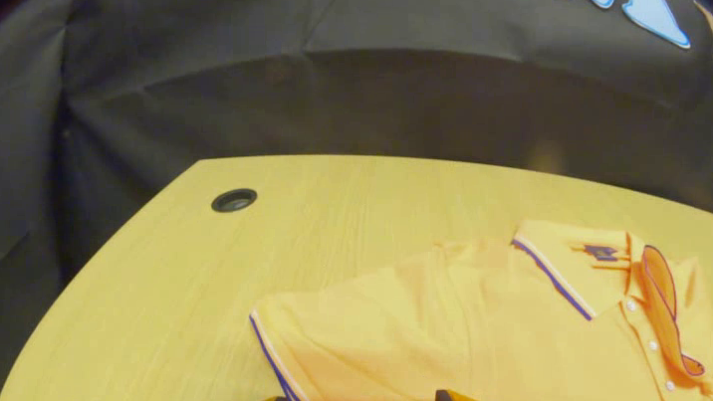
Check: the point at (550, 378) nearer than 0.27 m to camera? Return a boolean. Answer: True
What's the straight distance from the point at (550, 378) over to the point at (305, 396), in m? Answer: Approximately 0.146 m.
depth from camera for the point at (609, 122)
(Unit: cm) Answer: The depth is 39.3 cm.
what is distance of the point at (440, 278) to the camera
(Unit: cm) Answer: Somewhere near 22.5 cm.
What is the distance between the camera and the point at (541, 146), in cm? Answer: Close to 44.4 cm.
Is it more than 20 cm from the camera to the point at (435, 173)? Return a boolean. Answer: True
